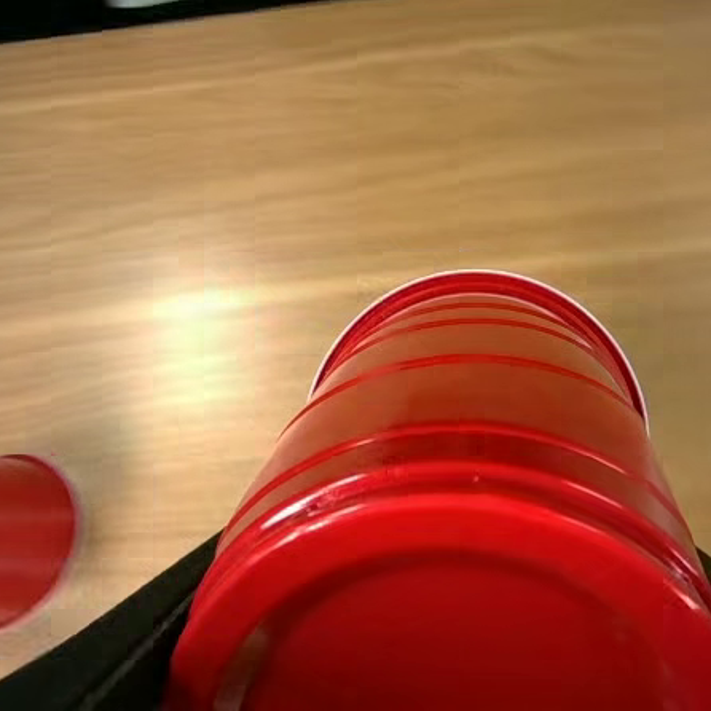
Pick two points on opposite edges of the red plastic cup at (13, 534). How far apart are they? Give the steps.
Real span ≈ 9.0 cm
Edges: (13, 455), (13, 624)
Span in pixels = 624 - 455 = 169 px
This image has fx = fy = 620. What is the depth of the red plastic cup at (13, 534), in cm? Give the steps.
Depth = focal length × real span / span in pixels = 620 × 9.0 / 169 = 33.0 cm
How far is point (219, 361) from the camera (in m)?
0.376
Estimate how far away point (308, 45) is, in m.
0.452
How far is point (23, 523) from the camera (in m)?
0.315
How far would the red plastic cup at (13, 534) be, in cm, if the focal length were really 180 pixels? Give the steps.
Depth = focal length × real span / span in pixels = 180 × 9.0 / 169 = 9.6 cm
